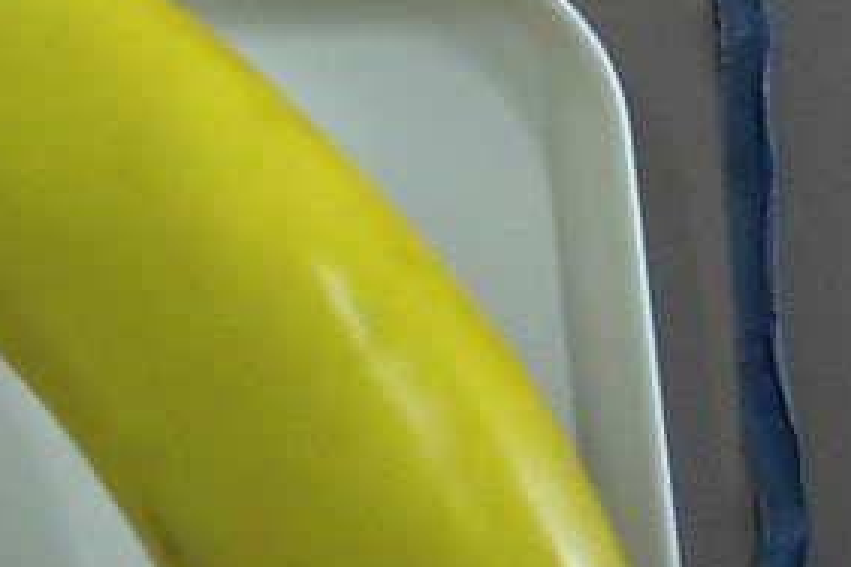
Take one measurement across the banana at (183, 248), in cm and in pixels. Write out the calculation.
Physical span: about 3.4 cm
Opposite edges: (21, 373), (325, 140)
Span in the image = sqrt((325 - 21)^2 + (373 - 140)^2) = 383 px
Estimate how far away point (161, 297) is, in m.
0.117
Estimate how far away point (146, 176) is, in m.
0.120
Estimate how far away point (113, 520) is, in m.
0.215
